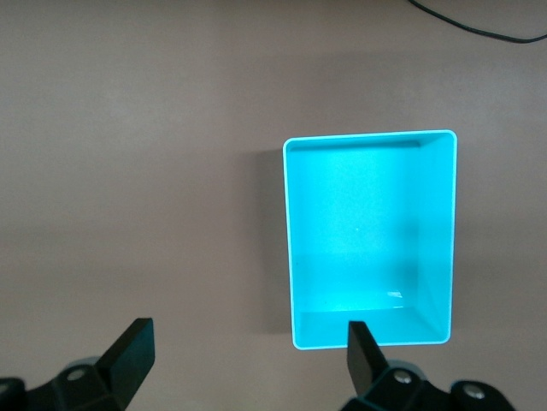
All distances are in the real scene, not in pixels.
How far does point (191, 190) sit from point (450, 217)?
415mm

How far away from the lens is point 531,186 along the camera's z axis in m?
0.562

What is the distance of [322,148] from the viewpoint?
55.8 centimetres

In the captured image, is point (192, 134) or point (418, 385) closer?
point (418, 385)

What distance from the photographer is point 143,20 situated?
533mm

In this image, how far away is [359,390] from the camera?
0.415ft

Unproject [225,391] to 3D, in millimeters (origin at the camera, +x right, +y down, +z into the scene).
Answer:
(-98, 357, 636)

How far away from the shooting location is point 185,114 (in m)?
0.555

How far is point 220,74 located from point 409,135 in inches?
12.36

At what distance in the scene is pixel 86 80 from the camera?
1.803ft

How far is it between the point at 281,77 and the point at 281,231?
259 mm

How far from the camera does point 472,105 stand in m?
0.543

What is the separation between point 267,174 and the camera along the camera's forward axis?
0.568 metres

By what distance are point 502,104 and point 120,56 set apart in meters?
0.636

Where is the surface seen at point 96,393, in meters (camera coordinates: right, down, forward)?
(-0.054, 0.056, 0.098)

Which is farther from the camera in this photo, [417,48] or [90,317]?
[90,317]

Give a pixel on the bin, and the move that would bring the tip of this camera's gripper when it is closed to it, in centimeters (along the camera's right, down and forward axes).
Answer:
[291, 258], offset (3.4, 1.6, 32.5)

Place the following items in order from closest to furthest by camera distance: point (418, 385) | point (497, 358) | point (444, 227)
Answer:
point (418, 385), point (444, 227), point (497, 358)
